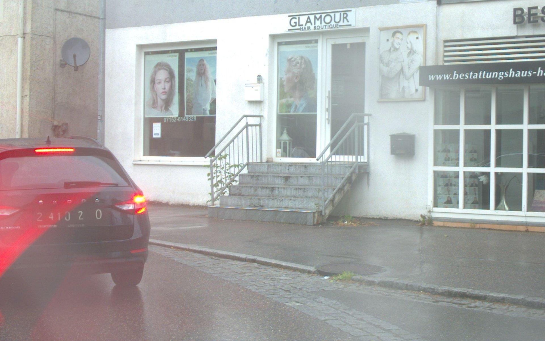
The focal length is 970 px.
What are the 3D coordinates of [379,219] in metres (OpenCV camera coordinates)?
(1.88, 0.89, 16.78)

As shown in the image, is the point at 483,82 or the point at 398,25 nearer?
the point at 483,82

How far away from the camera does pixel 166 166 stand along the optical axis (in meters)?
19.6

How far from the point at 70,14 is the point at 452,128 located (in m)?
11.0

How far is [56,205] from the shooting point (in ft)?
27.5

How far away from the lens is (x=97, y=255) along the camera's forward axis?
8439 millimetres

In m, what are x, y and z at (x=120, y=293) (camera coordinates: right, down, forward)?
(-1.42, 1.19, 9.17)

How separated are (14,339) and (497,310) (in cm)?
434

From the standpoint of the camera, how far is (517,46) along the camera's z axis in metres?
16.0

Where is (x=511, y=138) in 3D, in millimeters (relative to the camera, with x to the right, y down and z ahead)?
(3923, -463, 15835)

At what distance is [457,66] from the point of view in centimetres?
1606

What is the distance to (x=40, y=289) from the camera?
832cm

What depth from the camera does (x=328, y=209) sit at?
15.7 m

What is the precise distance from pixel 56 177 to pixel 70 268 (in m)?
0.80

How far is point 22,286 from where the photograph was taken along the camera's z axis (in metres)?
8.31

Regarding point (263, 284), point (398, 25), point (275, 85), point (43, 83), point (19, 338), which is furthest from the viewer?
point (43, 83)

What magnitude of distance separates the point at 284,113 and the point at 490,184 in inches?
167

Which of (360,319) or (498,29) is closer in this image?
(360,319)

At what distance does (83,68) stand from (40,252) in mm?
15445

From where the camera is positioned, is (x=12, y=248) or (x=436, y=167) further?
(x=436, y=167)

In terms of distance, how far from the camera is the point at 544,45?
1561cm

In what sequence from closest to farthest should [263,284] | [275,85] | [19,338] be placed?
1. [19,338]
2. [263,284]
3. [275,85]

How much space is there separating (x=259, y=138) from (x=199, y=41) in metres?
2.45
